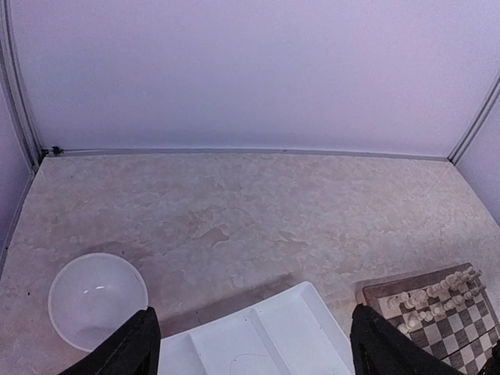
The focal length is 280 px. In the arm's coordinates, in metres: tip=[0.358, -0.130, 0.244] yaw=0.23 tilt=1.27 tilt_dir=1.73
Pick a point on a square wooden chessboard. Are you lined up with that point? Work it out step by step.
Square wooden chessboard: at (461, 337)
Going straight down, the gripper lands: below the image
Error right in the image: about 0.375 m
Error up in the image: about 0.016 m
Image right, in the arm's axes = (cos(yaw), sin(yaw)) = (cos(0.23), sin(0.23)) = (0.974, 0.228)
Image up, in the arm's axes = (-sin(yaw), cos(yaw)) = (-0.228, 0.974)
Move = error right * image right + error up * image up = 0.375 * (0.974, 0.228) + 0.016 * (-0.228, 0.974) = (0.362, 0.101) m
Goal = tip + move = (0.358, -0.130) + (0.362, 0.101) = (0.720, -0.029) m
Length of the move = sqrt(0.362^2 + 0.101^2) = 0.376 m
Lined up (within 0.02 m)? 0.376 >= 0.02, so no
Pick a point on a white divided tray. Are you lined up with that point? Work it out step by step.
White divided tray: at (285, 335)
Going straight down, the gripper lands: below the image
Error right in the image: about 0.089 m
Error up in the image: about 0.062 m
Image right, in the arm's axes = (cos(yaw), sin(yaw)) = (cos(0.23), sin(0.23)) = (0.974, 0.228)
Image up, in the arm's axes = (-sin(yaw), cos(yaw)) = (-0.228, 0.974)
Move = error right * image right + error up * image up = 0.089 * (0.974, 0.228) + 0.062 * (-0.228, 0.974) = (0.073, 0.081) m
Goal = tip + move = (0.358, -0.130) + (0.073, 0.081) = (0.431, -0.049) m
Length of the move = sqrt(0.073^2 + 0.081^2) = 0.109 m
Lined up (within 0.02 m)? 0.109 >= 0.02, so no
